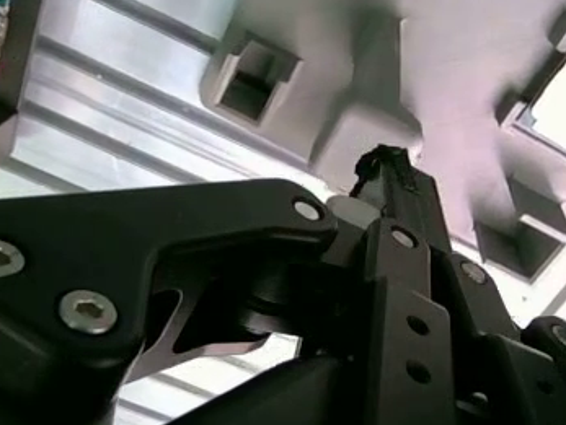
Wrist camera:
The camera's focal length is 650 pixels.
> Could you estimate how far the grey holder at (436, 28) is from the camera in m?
0.315 meters or so.
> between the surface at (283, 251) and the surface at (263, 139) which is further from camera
The surface at (263, 139) is further away.
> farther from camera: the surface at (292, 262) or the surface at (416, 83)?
The surface at (416, 83), by depth.
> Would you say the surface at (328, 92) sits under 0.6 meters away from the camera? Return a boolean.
True
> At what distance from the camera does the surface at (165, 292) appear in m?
I'd say 0.100 meters.
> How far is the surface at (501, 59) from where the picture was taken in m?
Depth: 0.317 meters.
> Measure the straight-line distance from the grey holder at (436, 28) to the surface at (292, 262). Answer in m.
About 0.237 meters apart.
